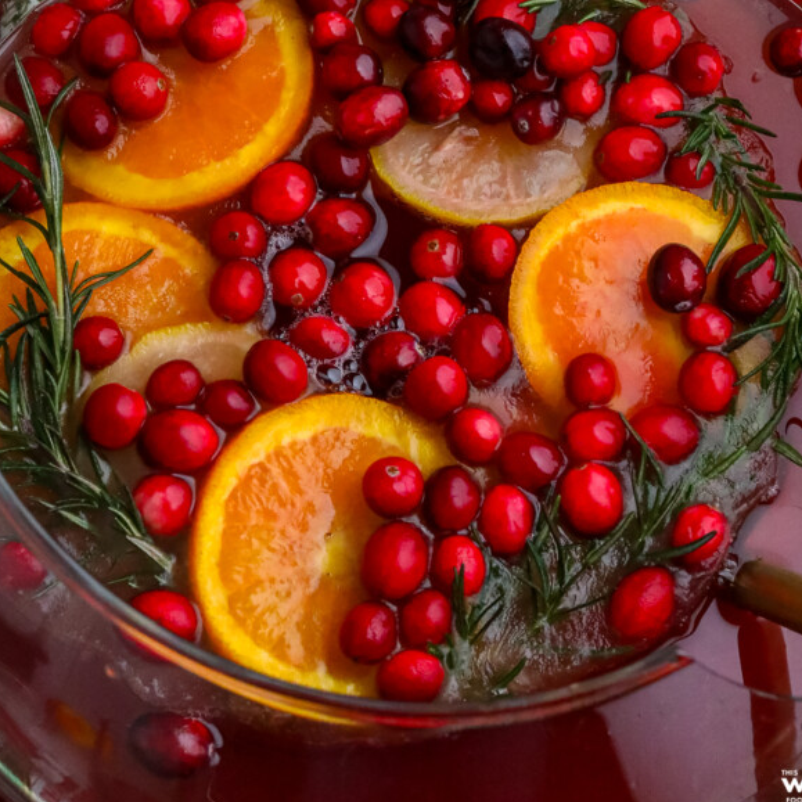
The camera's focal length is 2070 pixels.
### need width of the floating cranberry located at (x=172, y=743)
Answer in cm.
To grasp the floating cranberry located at (x=172, y=743), the gripper must open about 1.4 cm.

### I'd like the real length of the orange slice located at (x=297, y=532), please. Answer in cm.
In real life, the orange slice located at (x=297, y=532) is about 6.3 cm long.

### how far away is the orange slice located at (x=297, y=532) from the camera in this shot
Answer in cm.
From the lens, the orange slice located at (x=297, y=532) is about 44.9 cm away.

